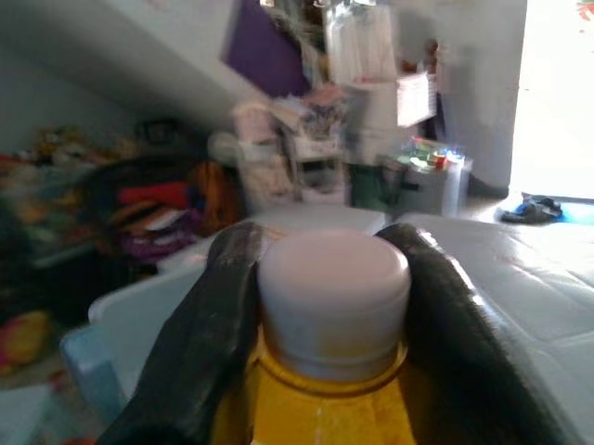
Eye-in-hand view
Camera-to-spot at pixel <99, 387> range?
103.7 centimeters
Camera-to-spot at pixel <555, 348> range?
32.6 centimeters
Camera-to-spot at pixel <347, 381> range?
6.7 centimeters
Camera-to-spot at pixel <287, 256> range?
7.2 centimeters
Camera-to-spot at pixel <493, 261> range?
48.2 centimeters
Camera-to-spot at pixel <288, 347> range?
6.7 centimeters
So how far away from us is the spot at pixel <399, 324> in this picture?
6.7 centimeters
